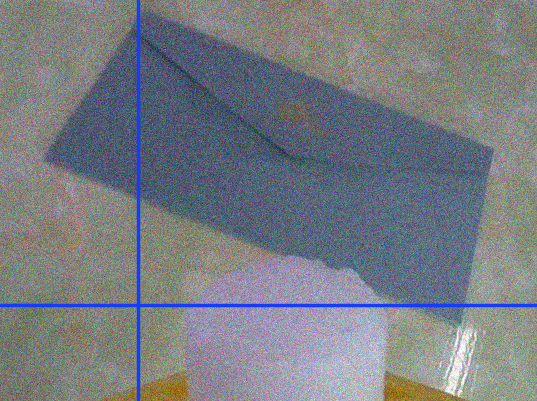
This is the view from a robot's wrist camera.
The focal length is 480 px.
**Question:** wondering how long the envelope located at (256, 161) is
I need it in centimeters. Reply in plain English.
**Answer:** At its longest, the envelope located at (256, 161) measures roughly 22.1 centimeters.

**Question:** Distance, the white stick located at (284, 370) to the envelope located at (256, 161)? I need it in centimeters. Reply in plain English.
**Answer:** The actual distance between the white stick located at (284, 370) and the envelope located at (256, 161) is close to 20.8 centimeters.

